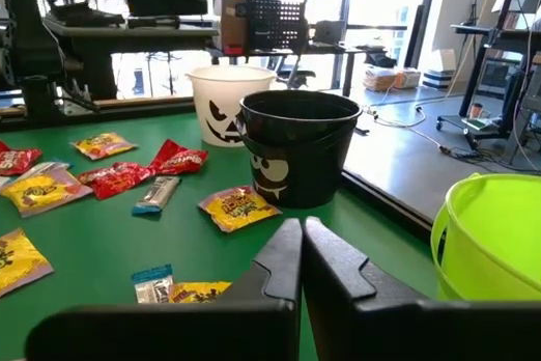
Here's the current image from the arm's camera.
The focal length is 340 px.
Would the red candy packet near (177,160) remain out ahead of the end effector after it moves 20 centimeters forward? yes
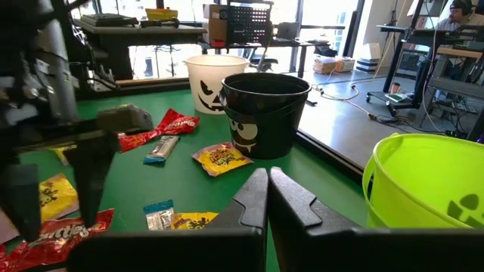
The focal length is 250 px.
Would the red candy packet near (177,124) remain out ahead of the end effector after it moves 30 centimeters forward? yes
